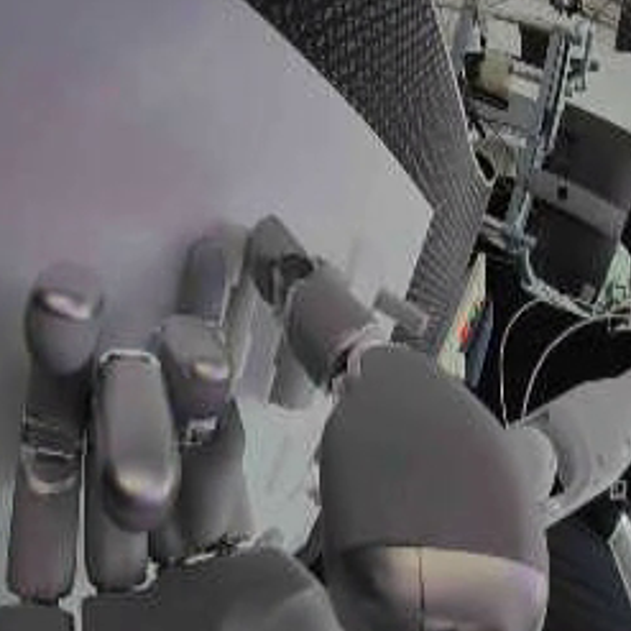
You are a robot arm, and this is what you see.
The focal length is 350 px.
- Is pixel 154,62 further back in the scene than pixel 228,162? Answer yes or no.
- No
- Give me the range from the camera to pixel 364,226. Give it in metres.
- 0.226 m
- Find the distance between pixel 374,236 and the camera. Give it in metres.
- 0.246 m
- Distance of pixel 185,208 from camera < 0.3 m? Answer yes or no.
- Yes
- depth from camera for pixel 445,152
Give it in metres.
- 0.332 m
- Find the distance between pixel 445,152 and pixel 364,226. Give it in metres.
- 0.172 m
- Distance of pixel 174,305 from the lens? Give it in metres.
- 0.123 m
